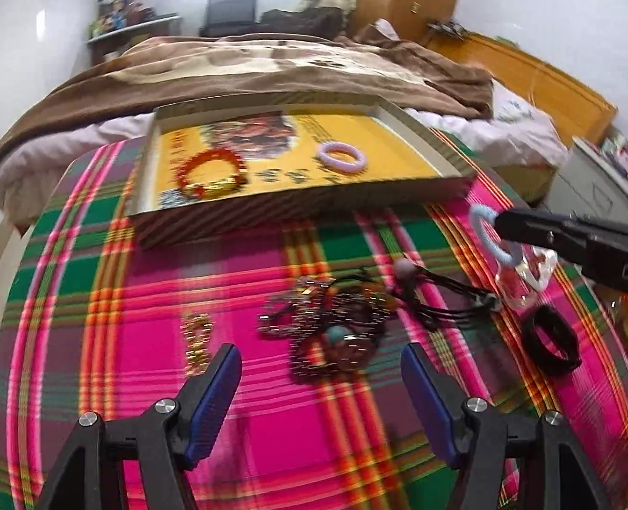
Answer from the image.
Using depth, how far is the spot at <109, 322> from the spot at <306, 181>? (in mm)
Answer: about 198 mm
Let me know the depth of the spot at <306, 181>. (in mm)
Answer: about 256 mm
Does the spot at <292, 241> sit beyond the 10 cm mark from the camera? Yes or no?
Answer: yes
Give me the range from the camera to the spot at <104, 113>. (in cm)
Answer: about 42.2 cm
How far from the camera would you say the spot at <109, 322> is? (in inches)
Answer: about 5.8 in
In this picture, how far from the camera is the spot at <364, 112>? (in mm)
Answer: about 404 mm
